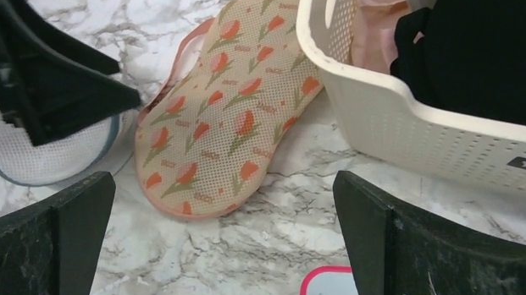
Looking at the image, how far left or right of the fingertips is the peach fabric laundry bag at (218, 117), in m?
left: 0.013 meters
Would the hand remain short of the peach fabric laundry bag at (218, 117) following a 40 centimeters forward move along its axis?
no
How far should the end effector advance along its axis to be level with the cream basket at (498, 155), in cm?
7.2 centimeters
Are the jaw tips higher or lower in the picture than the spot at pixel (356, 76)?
lower
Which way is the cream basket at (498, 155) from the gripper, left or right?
right
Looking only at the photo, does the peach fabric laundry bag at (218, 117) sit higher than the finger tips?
yes
